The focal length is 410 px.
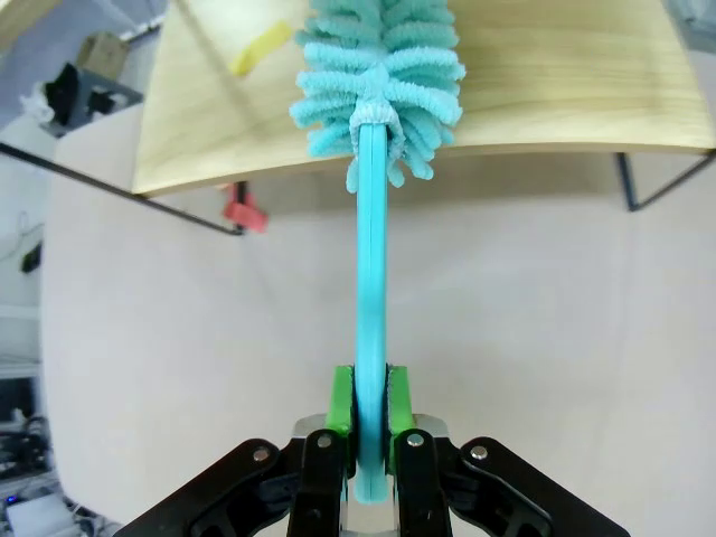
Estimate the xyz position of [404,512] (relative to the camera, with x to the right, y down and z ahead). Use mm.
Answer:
(8, 52, 79)

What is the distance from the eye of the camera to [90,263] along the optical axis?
466 mm

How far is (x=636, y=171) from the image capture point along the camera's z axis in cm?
32.8

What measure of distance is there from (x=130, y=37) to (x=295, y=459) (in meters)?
2.428

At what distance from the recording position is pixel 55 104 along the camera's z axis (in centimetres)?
115.2

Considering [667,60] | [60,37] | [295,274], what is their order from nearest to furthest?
[667,60] < [295,274] < [60,37]

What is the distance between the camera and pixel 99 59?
1.500m

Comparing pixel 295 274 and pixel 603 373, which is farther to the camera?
pixel 295 274

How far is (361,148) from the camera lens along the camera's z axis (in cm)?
14.3

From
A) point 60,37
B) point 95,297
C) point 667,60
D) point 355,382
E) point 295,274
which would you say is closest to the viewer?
point 355,382

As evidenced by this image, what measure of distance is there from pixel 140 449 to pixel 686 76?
64.5 centimetres

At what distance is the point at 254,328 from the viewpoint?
399 millimetres

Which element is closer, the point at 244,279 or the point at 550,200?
the point at 550,200

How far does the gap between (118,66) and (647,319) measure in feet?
7.558

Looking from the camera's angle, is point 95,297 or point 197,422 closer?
point 197,422

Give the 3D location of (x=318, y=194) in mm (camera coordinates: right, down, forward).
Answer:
(-47, -81, 397)

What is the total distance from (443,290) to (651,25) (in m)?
0.280

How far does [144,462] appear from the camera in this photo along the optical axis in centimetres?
42.2

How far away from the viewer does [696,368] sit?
29.6 cm

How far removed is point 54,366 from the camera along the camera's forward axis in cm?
47.4

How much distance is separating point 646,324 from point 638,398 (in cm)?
7.0

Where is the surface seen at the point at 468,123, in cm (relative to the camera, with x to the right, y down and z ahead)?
(5.6, -8.3, 20.6)

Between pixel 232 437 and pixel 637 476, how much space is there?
0.419 metres
